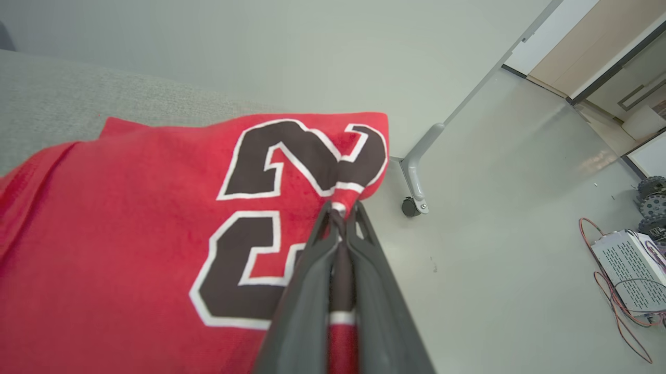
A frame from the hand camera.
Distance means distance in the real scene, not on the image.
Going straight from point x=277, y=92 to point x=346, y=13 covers 21.3 centimetres.
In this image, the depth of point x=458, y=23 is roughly 51.2 centimetres.
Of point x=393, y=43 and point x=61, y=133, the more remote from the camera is point x=393, y=43.
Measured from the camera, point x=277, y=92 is 57.5 centimetres away.
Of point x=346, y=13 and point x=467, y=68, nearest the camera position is point x=346, y=13.
